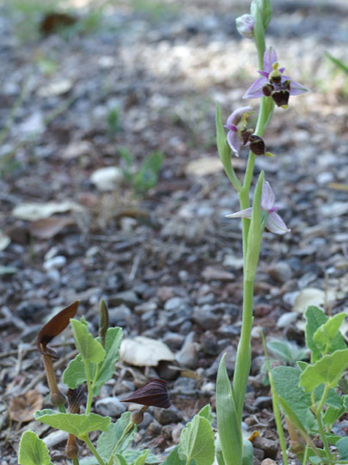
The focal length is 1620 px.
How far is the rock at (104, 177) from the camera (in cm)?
130.7
